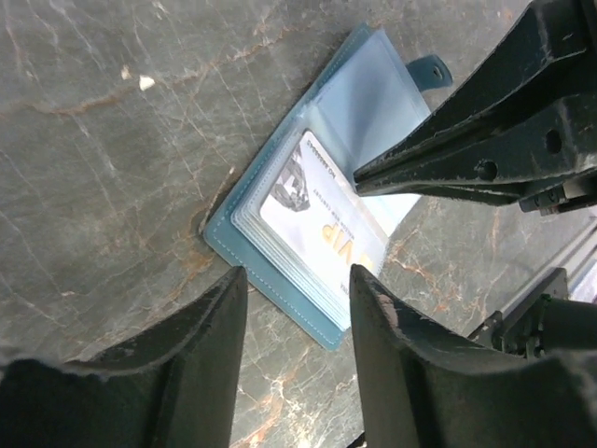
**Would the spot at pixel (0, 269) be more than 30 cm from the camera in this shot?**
no

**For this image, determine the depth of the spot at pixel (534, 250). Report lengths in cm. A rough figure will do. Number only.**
44

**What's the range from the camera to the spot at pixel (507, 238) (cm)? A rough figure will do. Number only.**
39

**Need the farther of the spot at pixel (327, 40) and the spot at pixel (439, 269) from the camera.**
spot at pixel (439, 269)

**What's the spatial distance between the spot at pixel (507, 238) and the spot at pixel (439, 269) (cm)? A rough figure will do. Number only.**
13

